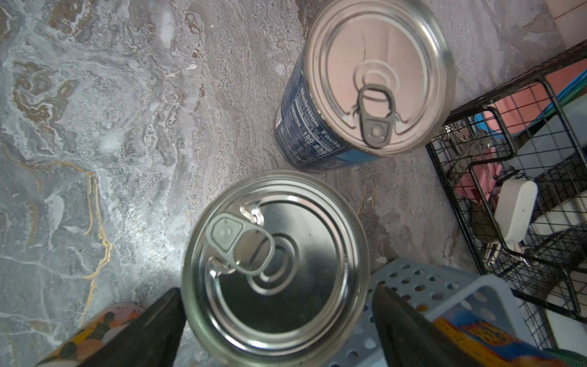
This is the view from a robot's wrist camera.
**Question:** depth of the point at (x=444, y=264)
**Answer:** 23 centimeters

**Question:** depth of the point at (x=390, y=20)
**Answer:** 11 centimeters

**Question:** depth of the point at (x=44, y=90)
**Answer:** 18 centimeters

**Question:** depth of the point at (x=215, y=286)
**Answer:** 8 centimeters

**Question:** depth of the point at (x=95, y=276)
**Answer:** 18 centimeters

